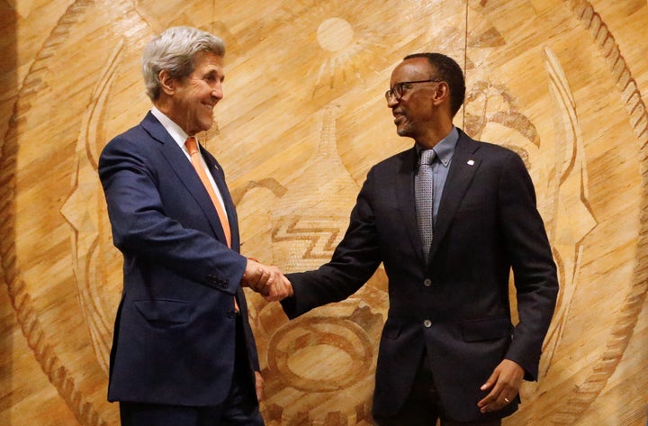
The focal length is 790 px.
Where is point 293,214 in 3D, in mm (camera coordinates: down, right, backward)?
(8, -130, -3418)

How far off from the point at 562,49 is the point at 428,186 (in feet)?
3.64

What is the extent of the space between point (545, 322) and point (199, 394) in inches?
43.7

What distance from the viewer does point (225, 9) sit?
11.4 ft

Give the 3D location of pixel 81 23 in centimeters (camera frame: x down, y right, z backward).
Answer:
(-82, -106, -346)

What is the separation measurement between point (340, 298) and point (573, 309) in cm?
105

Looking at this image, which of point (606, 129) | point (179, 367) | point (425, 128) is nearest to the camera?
point (179, 367)

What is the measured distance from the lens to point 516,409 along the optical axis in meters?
2.62

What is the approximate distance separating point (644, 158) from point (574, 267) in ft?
1.81

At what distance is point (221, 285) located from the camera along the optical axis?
2.37m

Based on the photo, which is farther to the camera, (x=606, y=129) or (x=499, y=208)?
(x=606, y=129)

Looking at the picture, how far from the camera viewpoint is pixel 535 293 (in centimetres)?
256

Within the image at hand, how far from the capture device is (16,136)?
3443 mm

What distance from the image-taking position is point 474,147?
9.00ft

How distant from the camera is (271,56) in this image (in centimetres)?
345

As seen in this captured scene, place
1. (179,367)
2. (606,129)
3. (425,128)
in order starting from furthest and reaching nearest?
(606,129)
(425,128)
(179,367)

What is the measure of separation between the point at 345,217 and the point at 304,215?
0.17m

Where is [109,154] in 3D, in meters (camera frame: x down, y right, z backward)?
(-0.18, -0.67, -2.46)

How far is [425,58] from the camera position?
9.45 ft

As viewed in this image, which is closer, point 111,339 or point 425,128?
point 425,128

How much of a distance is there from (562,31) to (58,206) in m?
2.29

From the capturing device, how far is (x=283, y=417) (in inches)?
133

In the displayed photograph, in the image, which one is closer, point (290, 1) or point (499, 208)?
point (499, 208)
